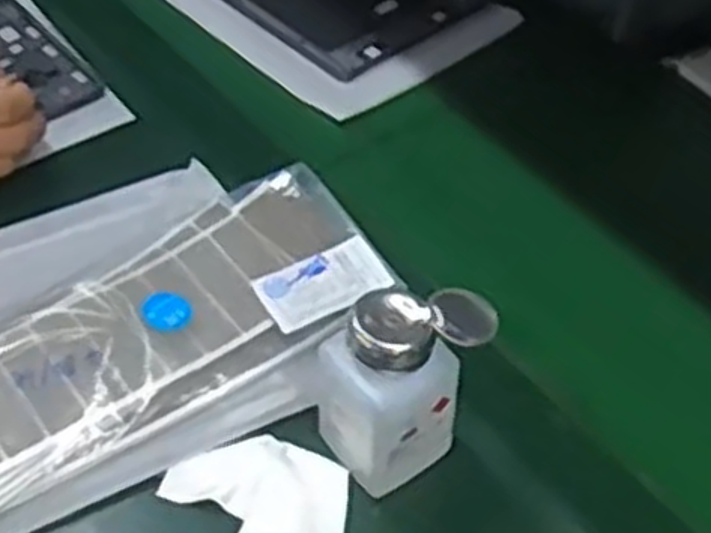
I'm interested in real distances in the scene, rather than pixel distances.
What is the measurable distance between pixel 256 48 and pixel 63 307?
260 mm

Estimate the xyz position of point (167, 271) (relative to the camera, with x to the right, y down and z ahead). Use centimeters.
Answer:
(-10.4, 0.3, 61.0)

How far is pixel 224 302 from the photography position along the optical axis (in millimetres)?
586

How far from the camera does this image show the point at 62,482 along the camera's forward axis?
536mm

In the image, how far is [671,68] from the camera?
0.79m

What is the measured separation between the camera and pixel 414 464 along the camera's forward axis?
54.0 centimetres

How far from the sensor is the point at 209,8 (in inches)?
31.55

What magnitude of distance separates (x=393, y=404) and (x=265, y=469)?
0.307ft

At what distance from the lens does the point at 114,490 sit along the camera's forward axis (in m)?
0.54

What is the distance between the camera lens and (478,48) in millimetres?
802

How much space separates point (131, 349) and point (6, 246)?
124 millimetres

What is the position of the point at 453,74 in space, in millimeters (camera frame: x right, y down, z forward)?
(73, -140, 786)

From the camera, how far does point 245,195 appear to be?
0.65 meters

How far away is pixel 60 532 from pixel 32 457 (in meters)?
0.04

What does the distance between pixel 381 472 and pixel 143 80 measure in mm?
342

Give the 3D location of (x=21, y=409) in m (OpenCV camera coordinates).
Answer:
(-0.161, 0.070, 0.537)

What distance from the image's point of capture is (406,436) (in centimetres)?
51.4
